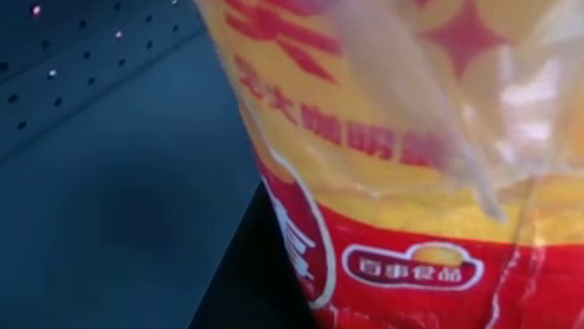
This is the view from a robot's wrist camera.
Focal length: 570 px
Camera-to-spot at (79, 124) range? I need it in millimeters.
394 mm

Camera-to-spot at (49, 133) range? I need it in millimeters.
388 mm

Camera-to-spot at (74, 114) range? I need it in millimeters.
399 mm

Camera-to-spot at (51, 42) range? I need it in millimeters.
350 mm

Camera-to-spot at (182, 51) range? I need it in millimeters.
443 mm

